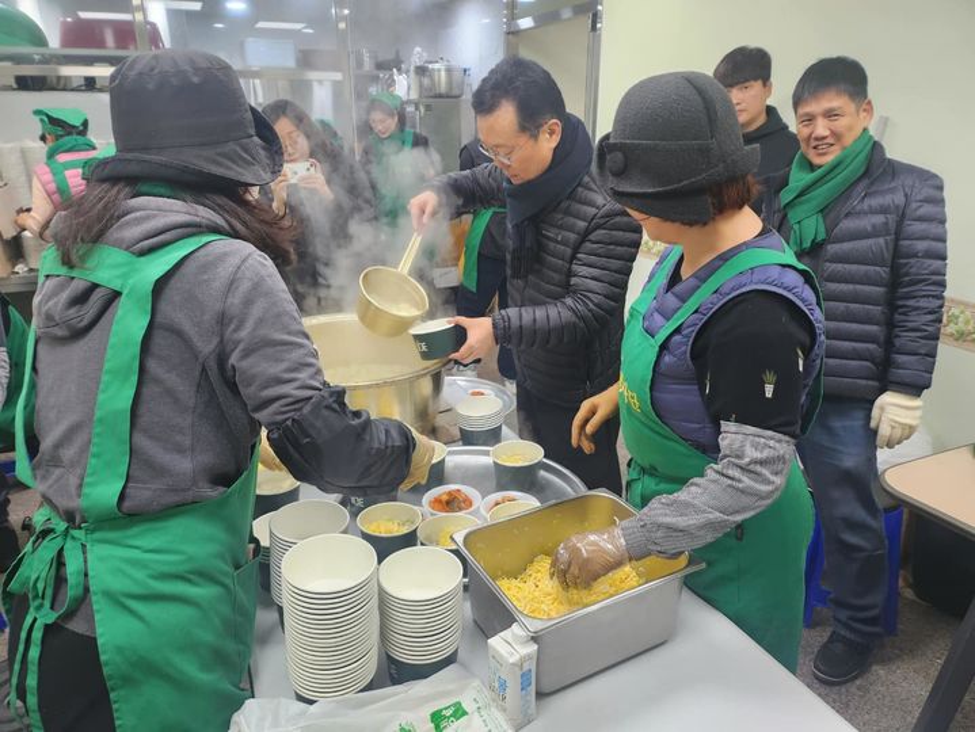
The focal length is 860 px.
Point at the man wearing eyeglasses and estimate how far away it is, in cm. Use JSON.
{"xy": [544, 260], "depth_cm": 218.2}
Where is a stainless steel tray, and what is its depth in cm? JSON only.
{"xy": [579, 626], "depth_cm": 124.3}
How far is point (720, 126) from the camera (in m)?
1.287
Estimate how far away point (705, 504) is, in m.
1.262
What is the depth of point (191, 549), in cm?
120.5
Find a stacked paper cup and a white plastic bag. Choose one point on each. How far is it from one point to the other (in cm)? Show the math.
Stacked paper cup: pixel (330, 616), depth: about 118.0 cm
White plastic bag: pixel (384, 708), depth: about 121.6 cm
Gap across the image: about 15.6 cm
Depth gap = 121.6 - 118.0 = 3.6 cm
Total distance = sqrt(gap across the image^2 + depth gap^2) = sqrt(15.6^2 + 3.6^2) = 16.0 cm
